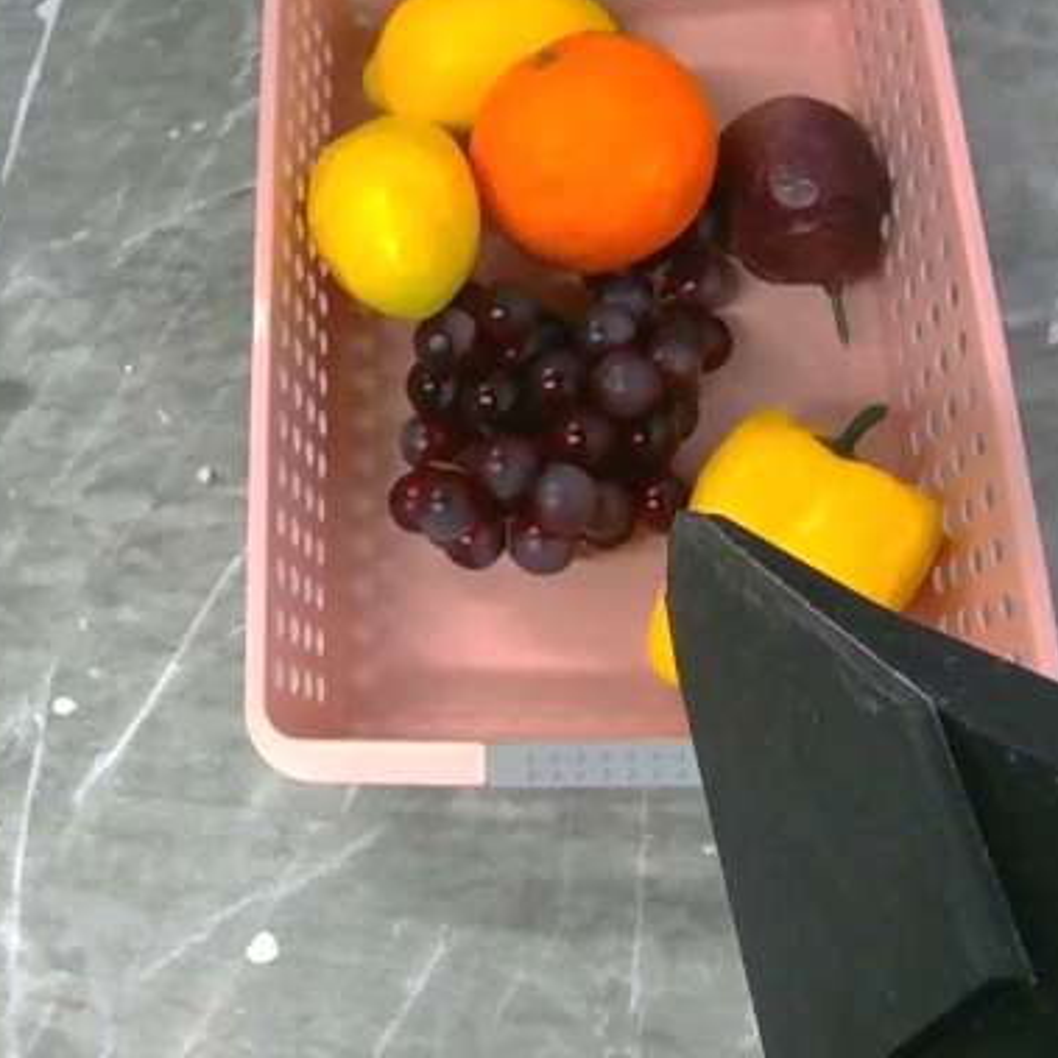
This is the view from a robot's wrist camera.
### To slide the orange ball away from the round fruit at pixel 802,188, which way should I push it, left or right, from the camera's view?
left

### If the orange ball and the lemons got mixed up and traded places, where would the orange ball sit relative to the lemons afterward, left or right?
left

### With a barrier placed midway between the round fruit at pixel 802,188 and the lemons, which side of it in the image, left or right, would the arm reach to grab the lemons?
left

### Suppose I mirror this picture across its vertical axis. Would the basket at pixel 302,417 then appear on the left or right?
right

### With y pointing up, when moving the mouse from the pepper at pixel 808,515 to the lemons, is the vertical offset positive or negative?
positive

